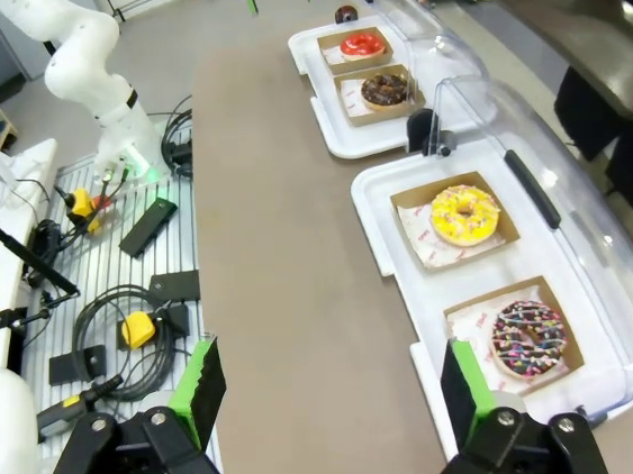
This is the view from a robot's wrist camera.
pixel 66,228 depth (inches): 35.1
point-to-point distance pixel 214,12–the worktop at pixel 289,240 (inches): 131.8
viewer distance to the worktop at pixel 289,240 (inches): 23.5
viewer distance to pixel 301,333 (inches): 20.2
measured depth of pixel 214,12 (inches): 124.0
